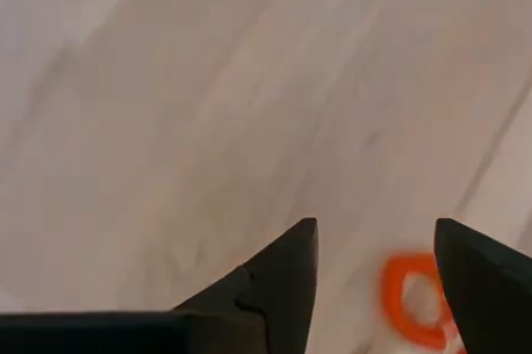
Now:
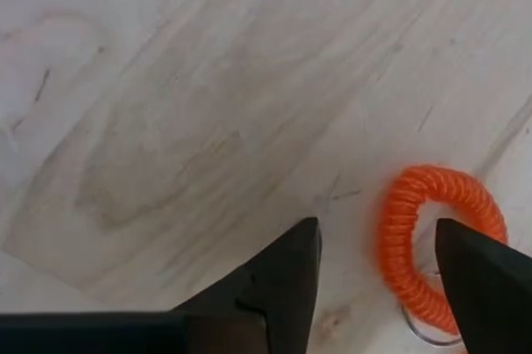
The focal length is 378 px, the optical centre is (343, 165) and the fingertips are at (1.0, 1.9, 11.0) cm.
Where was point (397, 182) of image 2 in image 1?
[388, 265]
